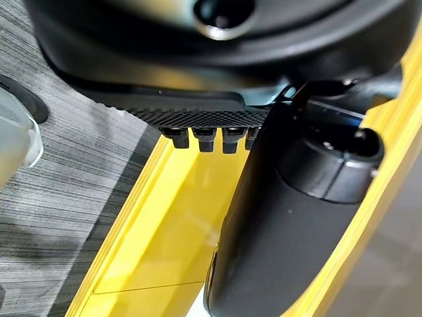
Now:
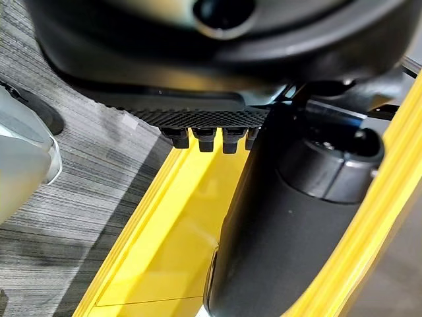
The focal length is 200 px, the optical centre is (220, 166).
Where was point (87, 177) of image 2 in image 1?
[77, 167]
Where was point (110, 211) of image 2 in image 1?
[103, 200]
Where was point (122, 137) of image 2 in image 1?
[110, 124]
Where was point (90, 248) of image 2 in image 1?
[85, 239]
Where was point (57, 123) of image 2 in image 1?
[41, 110]
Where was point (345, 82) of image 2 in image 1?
on the gripper
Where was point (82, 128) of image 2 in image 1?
[68, 116]
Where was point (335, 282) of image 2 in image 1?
hidden
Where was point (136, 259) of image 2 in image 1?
[132, 246]
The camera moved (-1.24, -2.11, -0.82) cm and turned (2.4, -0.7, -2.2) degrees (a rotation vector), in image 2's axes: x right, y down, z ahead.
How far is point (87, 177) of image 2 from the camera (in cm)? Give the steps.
In image 1: (77, 167)
Lens distortion: small
With the camera's turn undone = (77, 167) rotated by (-2.4, 0.7, 2.2) degrees = (80, 170)
Parallax in x = 80 − 87 = -7 px, too small to triangulate
Estimated depth ≈ 55.4 cm
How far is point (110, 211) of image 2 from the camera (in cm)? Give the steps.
In image 1: (103, 200)
Lens distortion: small
With the camera's turn undone = (103, 200) rotated by (-2.4, 0.7, 2.2) degrees = (104, 204)
Parallax in y = 204 − 211 = -7 px, too small to triangulate
Estimated depth ≈ 61.7 cm
